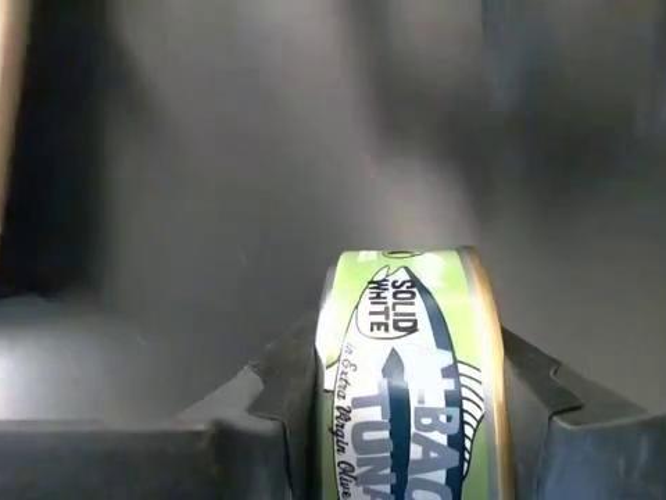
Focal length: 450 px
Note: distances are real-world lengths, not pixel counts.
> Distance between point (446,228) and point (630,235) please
About 7.2 cm.
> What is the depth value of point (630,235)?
About 17.2 cm.
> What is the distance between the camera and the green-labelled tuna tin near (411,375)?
About 7.3 cm.
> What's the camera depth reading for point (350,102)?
About 21.4 cm.
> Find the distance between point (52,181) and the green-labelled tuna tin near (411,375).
About 22.8 cm.
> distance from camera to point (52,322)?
About 20.6 cm.
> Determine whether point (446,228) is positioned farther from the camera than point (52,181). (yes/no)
No.
